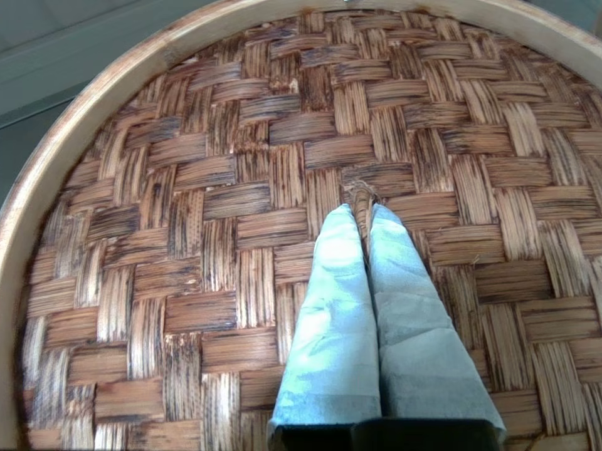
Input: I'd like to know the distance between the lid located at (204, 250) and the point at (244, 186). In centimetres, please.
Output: Around 3cm, point to point.
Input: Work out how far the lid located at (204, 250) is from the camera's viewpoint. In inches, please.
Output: The depth is 6in.
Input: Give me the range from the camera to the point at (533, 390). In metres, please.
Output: Looks like 0.13m.
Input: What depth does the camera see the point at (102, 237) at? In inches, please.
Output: Depth: 7in.
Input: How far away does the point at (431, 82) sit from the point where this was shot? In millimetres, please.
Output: Depth: 185mm.
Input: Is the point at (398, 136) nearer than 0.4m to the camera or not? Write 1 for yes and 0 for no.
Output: 1
